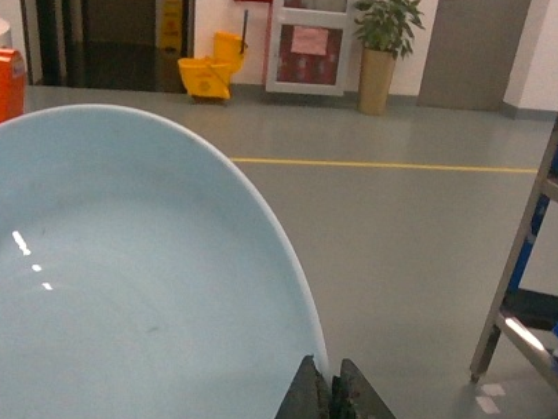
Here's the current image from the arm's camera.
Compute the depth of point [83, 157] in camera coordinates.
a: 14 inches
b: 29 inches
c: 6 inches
c
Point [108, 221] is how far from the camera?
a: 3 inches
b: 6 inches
b
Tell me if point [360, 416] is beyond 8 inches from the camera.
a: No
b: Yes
a
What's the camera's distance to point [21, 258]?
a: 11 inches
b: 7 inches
b
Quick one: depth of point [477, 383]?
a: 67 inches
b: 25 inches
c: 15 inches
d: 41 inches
a
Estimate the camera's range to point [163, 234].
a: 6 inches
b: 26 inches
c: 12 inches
a
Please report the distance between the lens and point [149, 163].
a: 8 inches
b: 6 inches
b
